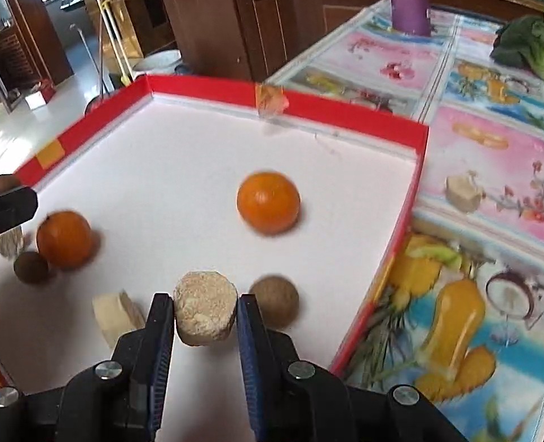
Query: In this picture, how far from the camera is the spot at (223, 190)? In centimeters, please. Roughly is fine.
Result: Around 22 centimeters
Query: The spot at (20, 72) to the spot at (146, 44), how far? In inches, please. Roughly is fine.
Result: Around 94 inches
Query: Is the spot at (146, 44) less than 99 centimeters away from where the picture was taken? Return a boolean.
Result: False
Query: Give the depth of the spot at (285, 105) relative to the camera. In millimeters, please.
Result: Around 248 millimeters
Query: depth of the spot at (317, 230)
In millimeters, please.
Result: Around 192 millimeters
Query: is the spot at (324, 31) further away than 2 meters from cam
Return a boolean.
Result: False
